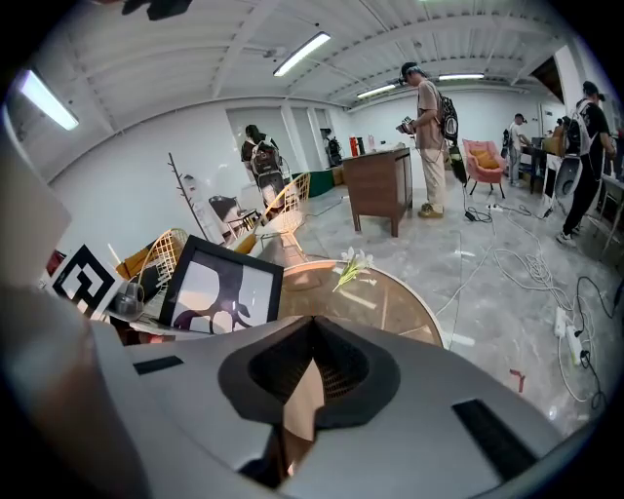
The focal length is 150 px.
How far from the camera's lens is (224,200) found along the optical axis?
1.669 m

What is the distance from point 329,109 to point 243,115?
276.0 cm

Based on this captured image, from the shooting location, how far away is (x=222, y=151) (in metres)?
2.375

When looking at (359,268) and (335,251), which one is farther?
(335,251)

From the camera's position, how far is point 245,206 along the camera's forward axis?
2.890 m

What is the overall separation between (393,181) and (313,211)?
1692 mm

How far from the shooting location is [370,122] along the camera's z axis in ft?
12.634

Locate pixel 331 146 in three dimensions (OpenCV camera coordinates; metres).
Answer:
(0.552, -2.949, 3.996)

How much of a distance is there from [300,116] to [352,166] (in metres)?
3.764

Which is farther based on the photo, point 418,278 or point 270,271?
point 418,278

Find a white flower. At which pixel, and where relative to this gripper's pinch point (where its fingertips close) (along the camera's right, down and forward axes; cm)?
(354, 262), offset (12.4, 0.2, 30.6)

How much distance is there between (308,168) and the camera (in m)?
3.929

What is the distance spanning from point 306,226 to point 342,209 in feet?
2.188

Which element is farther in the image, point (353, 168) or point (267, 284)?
point (353, 168)

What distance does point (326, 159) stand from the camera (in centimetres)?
421.3

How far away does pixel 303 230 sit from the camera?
1.960 m

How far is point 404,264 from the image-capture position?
953mm

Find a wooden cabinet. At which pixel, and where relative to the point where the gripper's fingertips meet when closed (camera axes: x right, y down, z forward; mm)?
(380, 184), offset (556, -536, 996)

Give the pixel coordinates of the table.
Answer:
(394, 307)

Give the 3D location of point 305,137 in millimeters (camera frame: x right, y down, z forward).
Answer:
(-233, -3016, 3676)
